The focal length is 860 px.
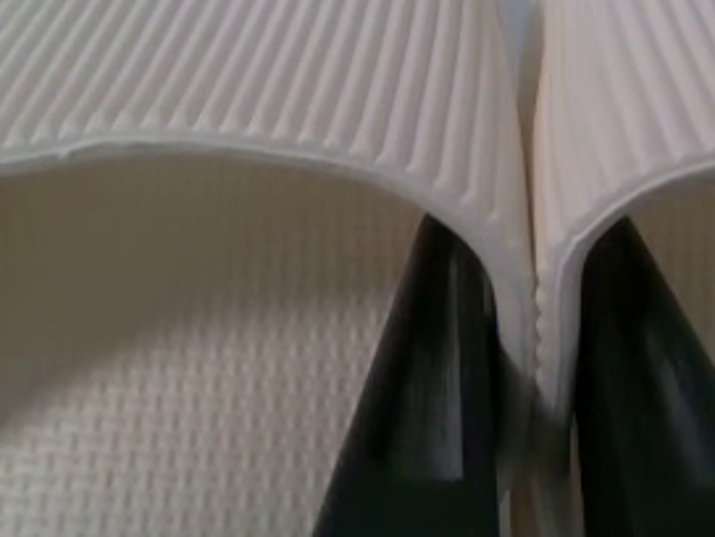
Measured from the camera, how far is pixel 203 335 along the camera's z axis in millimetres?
129

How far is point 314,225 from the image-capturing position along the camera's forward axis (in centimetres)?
13.2

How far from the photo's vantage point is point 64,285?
13.4 cm

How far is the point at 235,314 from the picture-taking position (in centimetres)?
13.0

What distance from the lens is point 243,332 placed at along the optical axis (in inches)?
5.01

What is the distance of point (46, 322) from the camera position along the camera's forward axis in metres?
0.132

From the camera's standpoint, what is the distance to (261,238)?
0.440ft

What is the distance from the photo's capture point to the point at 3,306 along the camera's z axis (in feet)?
0.437

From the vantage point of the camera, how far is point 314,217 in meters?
0.133
